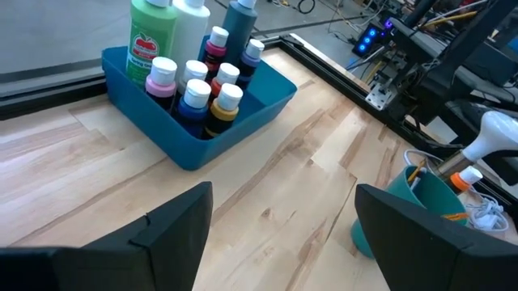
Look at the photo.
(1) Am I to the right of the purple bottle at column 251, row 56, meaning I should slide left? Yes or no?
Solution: Yes.
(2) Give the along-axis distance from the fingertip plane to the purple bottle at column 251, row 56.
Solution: Roughly 0.373 m ahead of the tips.
